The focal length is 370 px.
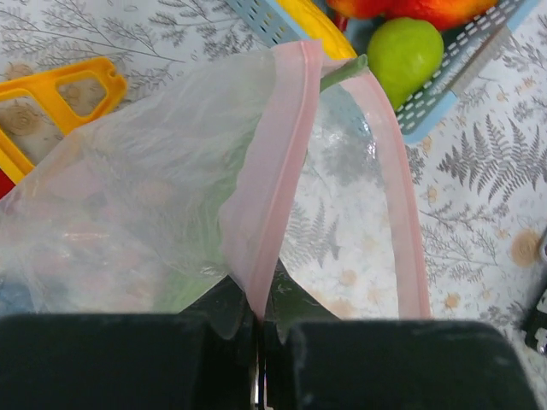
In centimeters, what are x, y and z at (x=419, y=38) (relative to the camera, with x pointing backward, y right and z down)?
(-32.3, 12.7, -14.6)

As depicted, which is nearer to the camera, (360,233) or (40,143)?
(40,143)

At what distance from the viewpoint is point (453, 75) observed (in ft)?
1.081

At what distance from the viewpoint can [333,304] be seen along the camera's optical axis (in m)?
0.404

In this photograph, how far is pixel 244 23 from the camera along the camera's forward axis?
357mm

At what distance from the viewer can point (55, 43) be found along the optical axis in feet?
1.053

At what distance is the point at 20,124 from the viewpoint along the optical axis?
318 mm

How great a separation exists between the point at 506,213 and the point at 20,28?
54.4cm

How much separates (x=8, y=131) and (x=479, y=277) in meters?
0.523

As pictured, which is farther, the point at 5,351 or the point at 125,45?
the point at 125,45

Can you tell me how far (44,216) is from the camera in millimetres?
296

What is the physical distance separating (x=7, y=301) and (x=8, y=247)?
47mm

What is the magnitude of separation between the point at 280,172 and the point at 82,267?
10.37 inches

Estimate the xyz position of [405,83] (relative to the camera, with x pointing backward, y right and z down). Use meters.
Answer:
(-0.339, 0.121, -0.111)

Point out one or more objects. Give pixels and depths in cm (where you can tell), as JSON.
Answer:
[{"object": "pink zipper", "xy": [278, 171]}, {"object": "yellow-and-blue toy", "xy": [13, 111], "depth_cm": 31.6}]

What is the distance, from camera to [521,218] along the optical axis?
452 mm

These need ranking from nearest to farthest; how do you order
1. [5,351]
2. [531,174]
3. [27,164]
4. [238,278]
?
[5,351] → [238,278] → [27,164] → [531,174]

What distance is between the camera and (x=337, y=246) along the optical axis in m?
0.399
